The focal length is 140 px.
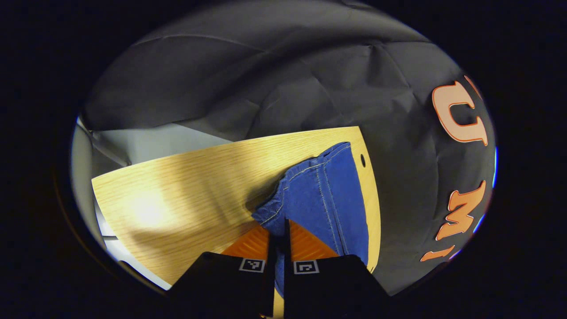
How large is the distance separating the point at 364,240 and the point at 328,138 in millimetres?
413

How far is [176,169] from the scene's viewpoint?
0.110m

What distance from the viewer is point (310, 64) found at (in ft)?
1.712

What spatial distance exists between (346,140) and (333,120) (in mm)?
321

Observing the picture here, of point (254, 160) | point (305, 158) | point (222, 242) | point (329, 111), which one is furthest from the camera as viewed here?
point (329, 111)

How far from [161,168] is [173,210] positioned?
1.85 inches

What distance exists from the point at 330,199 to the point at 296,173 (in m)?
0.112

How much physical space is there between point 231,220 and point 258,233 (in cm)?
4.1

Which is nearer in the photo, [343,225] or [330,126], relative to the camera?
[343,225]

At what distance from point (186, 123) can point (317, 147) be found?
1.015m

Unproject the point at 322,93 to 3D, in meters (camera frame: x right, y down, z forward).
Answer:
(0.200, -0.391, 0.619)

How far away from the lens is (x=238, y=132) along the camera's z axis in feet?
3.564

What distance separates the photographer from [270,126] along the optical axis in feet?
2.954

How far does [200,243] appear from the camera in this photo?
10.0 cm

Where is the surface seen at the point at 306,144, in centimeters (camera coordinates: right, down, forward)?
(4.4, -3.6, 25.8)

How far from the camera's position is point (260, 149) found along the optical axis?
186 mm

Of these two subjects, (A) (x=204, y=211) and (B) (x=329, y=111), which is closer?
(A) (x=204, y=211)

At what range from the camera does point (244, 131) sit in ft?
3.543

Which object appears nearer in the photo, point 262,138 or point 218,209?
point 218,209

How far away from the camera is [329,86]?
22.88 inches

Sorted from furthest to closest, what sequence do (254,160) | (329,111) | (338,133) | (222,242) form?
1. (329,111)
2. (338,133)
3. (254,160)
4. (222,242)

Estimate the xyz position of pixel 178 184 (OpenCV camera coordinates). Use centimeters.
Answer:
(-10.1, 2.5, 10.9)

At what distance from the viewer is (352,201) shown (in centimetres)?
33.7
